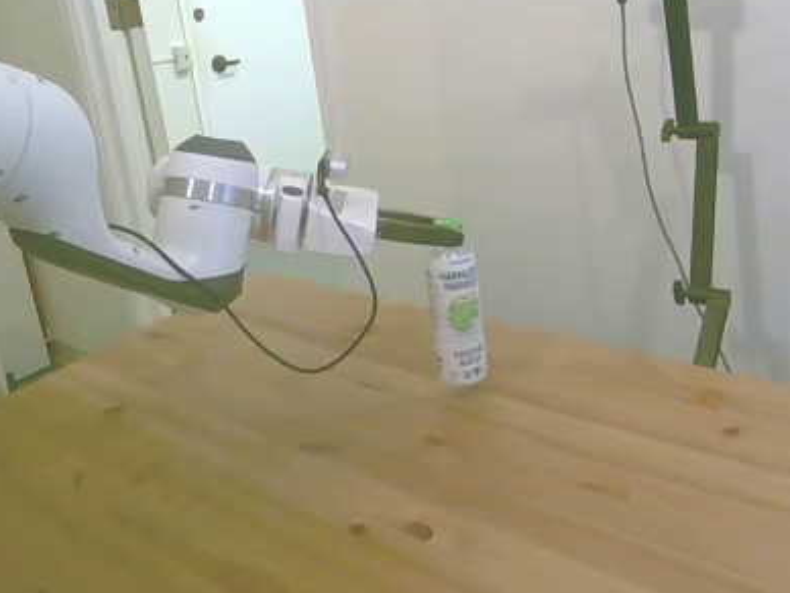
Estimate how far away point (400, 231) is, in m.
0.894
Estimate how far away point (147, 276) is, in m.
0.731
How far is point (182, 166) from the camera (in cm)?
79.6
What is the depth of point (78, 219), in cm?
65.4
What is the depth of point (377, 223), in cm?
88.6
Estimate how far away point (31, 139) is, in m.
0.597
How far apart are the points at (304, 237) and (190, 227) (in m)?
0.122
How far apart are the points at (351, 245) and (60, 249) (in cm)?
28.8
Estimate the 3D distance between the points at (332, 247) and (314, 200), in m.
0.058
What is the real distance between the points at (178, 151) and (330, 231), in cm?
17.4
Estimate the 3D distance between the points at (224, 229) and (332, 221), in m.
0.110
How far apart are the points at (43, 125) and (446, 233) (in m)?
0.454
